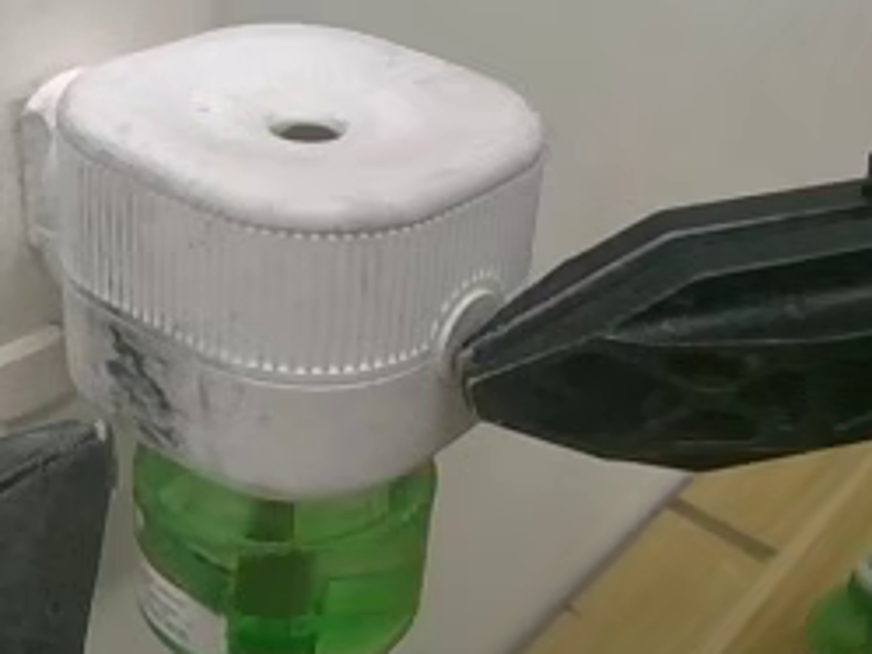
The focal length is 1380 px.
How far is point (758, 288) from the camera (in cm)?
14.8
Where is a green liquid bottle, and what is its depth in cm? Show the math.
Location: (264, 589)
Endpoints: (146, 562), (422, 579)
Apparent span = √((422 - 146)² + (579 - 562)²) = 277 px
Actual span ≈ 3.7 cm
Distance from the camera = focal length · actual span / apparent span = 1380 · 3.7 / 277 = 18.4 cm
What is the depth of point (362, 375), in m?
0.153
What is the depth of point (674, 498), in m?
0.531
